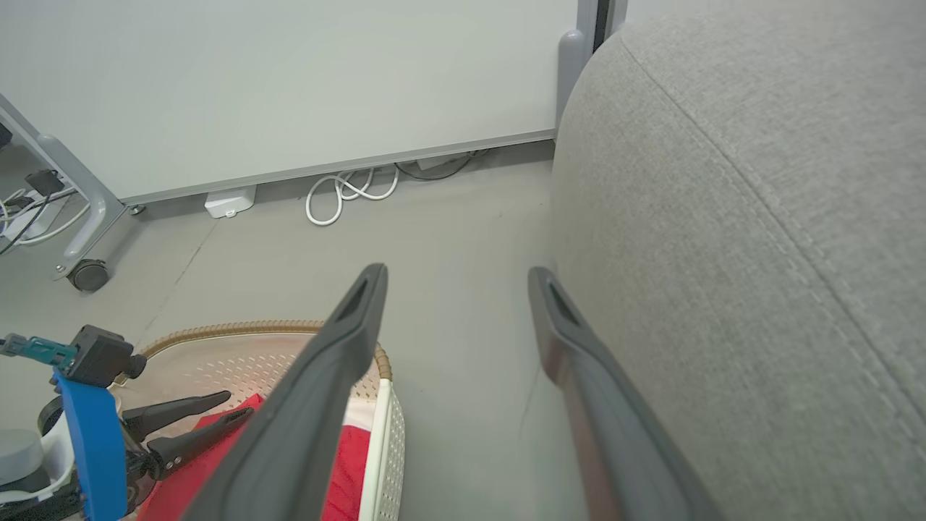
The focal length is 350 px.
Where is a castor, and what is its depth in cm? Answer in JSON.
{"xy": [89, 275], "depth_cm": 63.8}
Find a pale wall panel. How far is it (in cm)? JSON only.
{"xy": [289, 87], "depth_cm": 56.7}
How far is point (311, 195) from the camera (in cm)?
74.3
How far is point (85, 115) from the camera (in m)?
0.578
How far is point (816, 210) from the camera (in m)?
0.117
